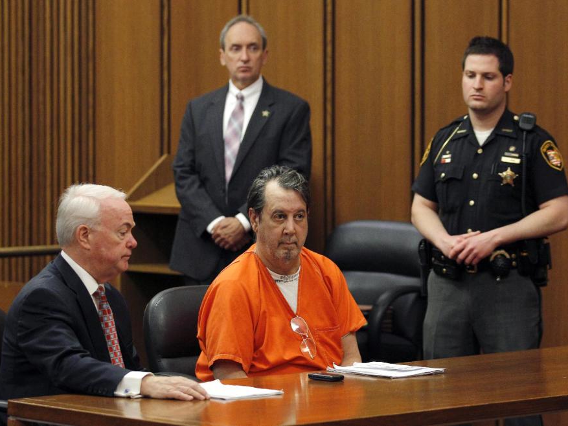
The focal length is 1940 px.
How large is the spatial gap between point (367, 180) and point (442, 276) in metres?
3.27

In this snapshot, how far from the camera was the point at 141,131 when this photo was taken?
43.2ft

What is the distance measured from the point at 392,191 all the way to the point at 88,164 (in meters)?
3.55

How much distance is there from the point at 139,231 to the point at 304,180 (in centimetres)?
518

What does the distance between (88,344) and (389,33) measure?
5956 mm

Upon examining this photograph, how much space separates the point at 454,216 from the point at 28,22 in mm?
7202

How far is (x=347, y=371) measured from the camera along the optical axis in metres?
5.50

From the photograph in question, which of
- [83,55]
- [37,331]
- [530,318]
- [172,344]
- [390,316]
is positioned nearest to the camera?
[37,331]

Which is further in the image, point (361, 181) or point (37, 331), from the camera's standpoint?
point (361, 181)

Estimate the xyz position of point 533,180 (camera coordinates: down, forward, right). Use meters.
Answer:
(-0.13, 7.91, 1.02)

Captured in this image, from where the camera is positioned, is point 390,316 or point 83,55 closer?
point 390,316

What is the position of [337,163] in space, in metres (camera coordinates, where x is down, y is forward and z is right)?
(-0.29, 11.48, 0.32)

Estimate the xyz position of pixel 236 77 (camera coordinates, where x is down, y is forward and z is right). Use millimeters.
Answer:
(-697, 9974, -243)

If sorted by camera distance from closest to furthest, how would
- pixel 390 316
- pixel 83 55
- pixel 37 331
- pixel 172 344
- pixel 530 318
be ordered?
1. pixel 37 331
2. pixel 172 344
3. pixel 530 318
4. pixel 390 316
5. pixel 83 55

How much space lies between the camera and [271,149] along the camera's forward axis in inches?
389

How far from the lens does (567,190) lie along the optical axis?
7.82 m

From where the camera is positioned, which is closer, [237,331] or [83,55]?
[237,331]

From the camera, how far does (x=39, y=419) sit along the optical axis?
4558mm

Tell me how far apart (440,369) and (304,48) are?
20.5ft

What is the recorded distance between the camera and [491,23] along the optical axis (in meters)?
10.3

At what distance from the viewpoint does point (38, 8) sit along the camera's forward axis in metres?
14.5

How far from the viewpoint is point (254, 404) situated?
4.46 m

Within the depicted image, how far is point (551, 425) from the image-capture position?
9.82m
